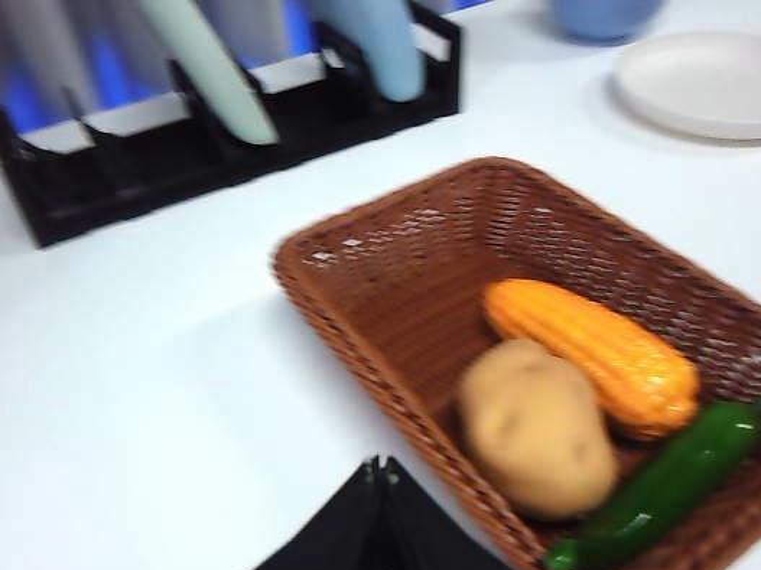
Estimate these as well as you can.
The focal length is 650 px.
**Planning a pinch grasp on the potato: how wide is it (millimeters)?**
Around 61 mm across.

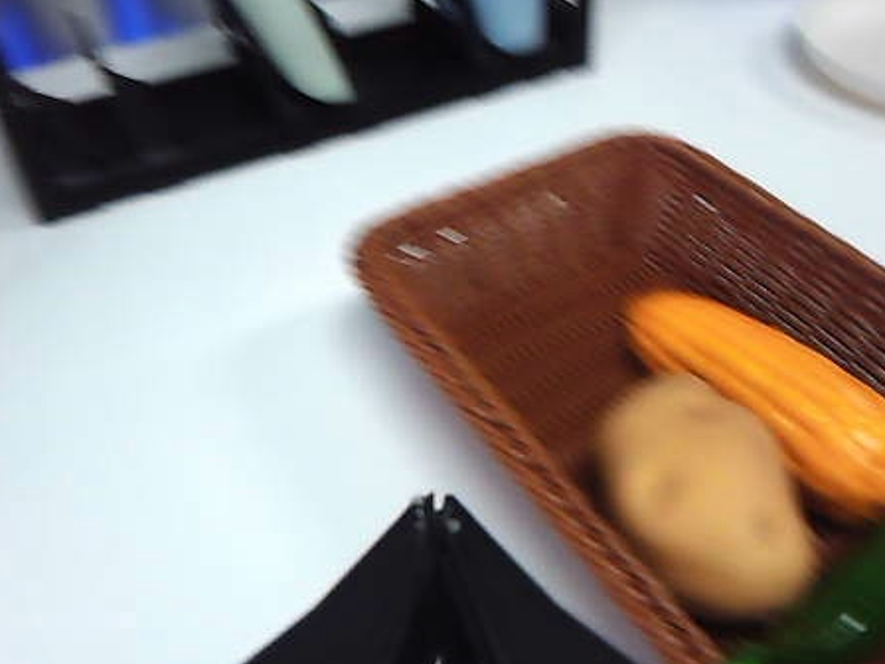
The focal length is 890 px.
**Planning a pinch grasp on the tan potato: how wide is it (millimeters)?**
Around 62 mm across.

